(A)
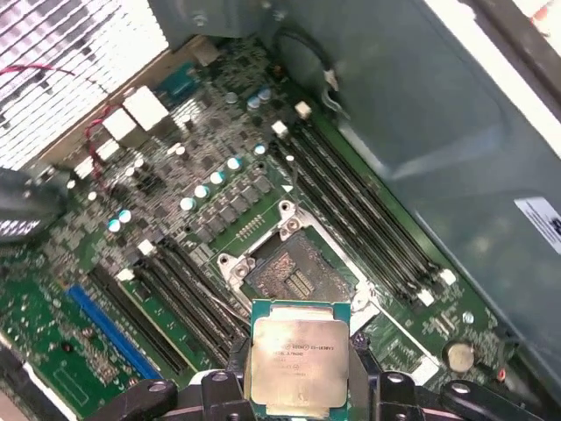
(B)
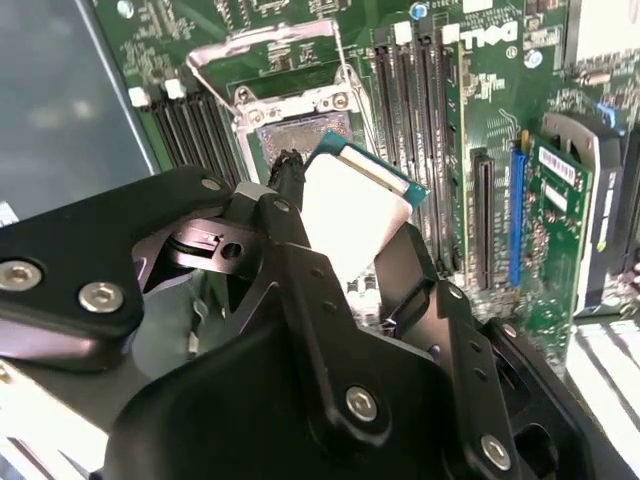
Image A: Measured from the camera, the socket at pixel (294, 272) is twenty-four centimetres away.
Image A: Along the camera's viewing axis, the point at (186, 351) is twenty-three centimetres out.
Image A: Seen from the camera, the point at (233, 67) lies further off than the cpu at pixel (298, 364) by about nine centimetres.
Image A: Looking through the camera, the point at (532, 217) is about fourteen centimetres away.
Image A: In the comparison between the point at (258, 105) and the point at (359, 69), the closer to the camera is the point at (359, 69).
